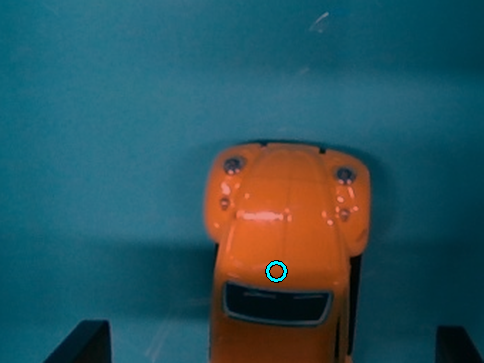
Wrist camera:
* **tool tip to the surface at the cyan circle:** 0.03 m
